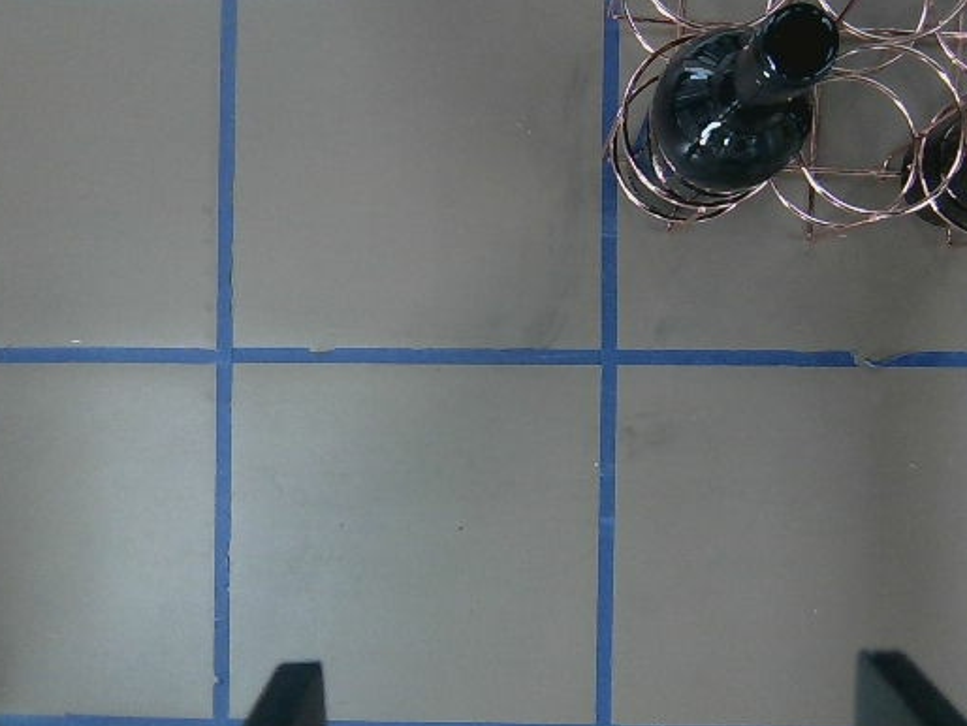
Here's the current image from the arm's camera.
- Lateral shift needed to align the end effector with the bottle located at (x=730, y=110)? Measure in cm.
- 7.4 cm to the right
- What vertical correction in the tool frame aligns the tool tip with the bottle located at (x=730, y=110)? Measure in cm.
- 14.0 cm up
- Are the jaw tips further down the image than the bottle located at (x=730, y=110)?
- yes
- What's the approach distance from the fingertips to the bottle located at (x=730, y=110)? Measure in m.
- 0.210 m
